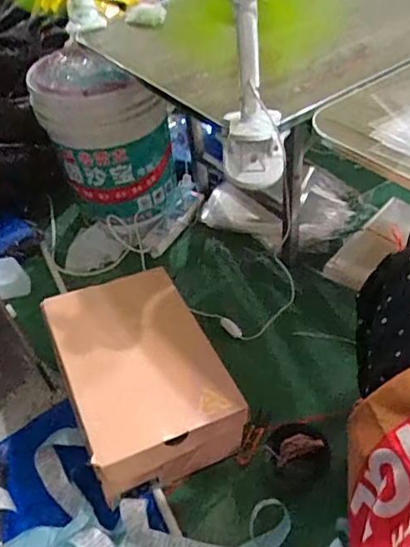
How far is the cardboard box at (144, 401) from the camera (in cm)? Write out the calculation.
Opposite edges: (113, 280), (183, 479)
Actual size ~ 38.1 cm
Apparent size = sqrt((183 - 113)**2 + (479 - 280)**2) = 211 px
Focal length ~ 510 px
Depth = focal length * actual size / apparent size = 510 * 38.1 / 211 = 92.1 cm
